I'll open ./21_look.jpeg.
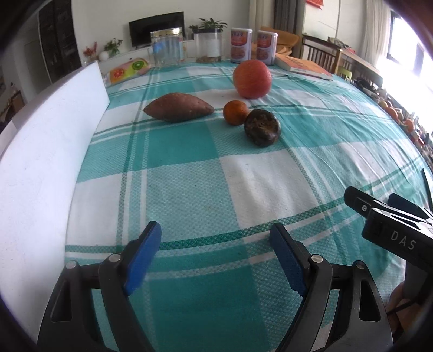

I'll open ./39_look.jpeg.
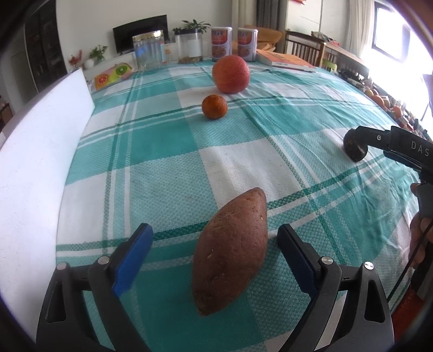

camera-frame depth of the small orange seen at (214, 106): 18.5 cm
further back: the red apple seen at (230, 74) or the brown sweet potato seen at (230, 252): the red apple
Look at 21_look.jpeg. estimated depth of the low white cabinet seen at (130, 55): 181.7 cm
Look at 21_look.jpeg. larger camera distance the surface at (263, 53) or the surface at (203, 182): the surface at (263, 53)
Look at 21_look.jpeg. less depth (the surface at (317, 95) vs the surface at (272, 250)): the surface at (272, 250)
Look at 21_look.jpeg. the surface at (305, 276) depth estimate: 6.0 cm
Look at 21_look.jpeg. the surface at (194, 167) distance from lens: 16.1 cm
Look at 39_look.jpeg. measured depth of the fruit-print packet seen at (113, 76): 33.7 cm
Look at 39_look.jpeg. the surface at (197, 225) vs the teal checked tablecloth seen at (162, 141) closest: the surface at (197, 225)
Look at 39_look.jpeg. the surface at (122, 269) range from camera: 6.4 cm
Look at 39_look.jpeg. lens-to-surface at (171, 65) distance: 40.6 cm
